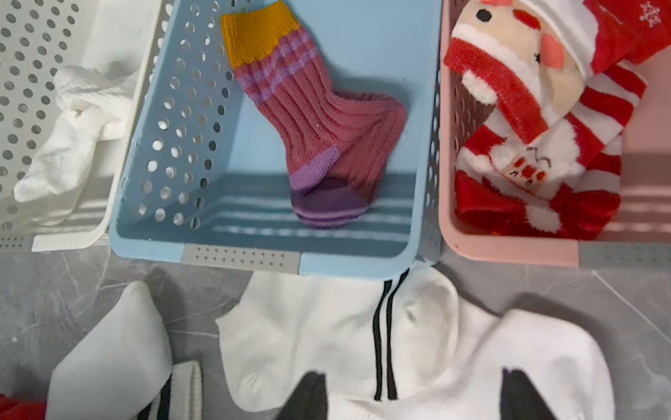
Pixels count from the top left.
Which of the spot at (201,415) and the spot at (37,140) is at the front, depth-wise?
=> the spot at (201,415)
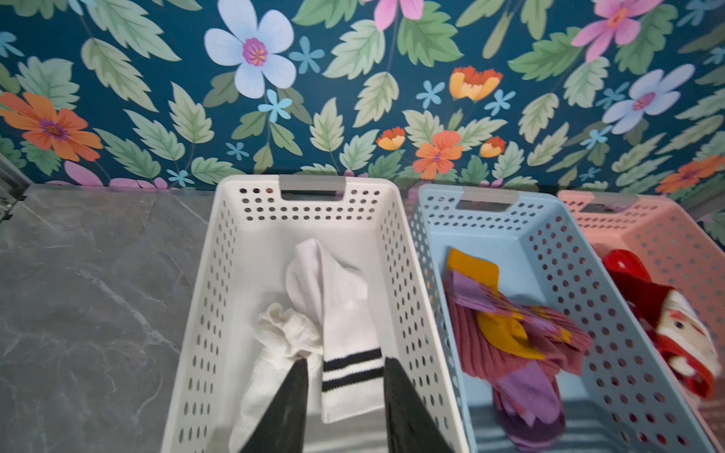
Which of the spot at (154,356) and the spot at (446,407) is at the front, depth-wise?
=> the spot at (446,407)
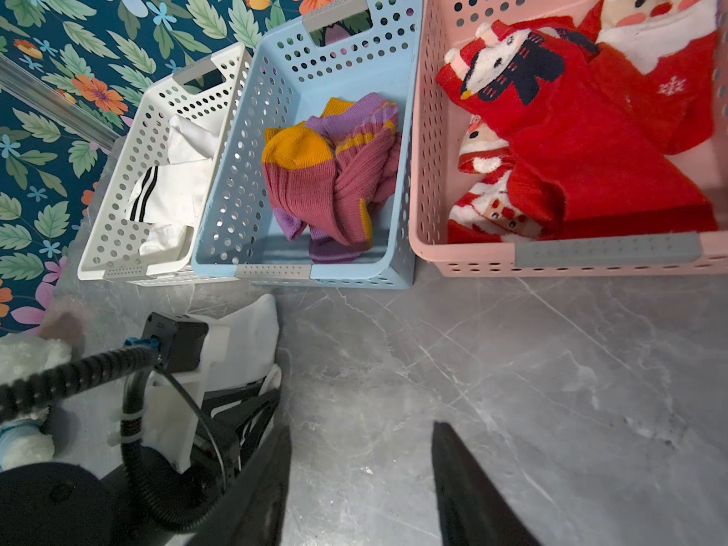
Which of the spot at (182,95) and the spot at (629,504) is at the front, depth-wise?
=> the spot at (629,504)
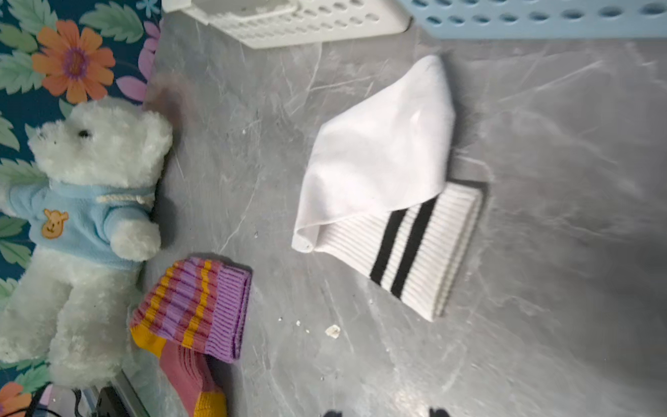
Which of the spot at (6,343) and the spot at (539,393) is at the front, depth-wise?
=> the spot at (539,393)
